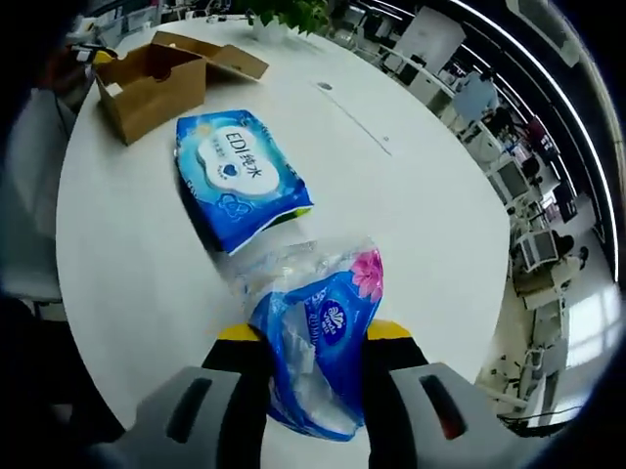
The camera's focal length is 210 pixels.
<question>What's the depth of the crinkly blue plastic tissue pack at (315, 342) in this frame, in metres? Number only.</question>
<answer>0.077</answer>
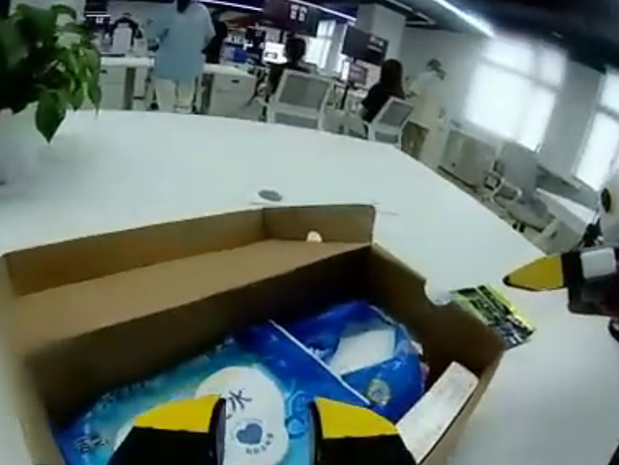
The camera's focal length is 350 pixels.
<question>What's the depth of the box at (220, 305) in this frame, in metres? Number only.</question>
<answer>0.208</answer>
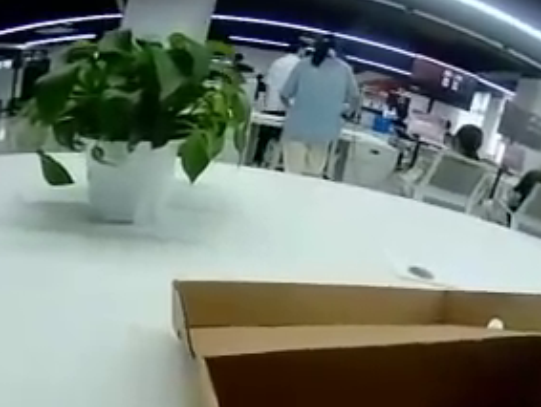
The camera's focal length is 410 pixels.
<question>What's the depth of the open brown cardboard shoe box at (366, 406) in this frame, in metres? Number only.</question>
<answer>0.230</answer>
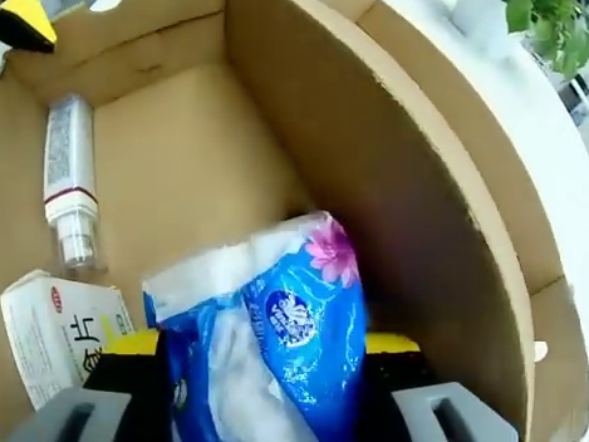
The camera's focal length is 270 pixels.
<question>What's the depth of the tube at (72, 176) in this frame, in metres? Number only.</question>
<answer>0.105</answer>
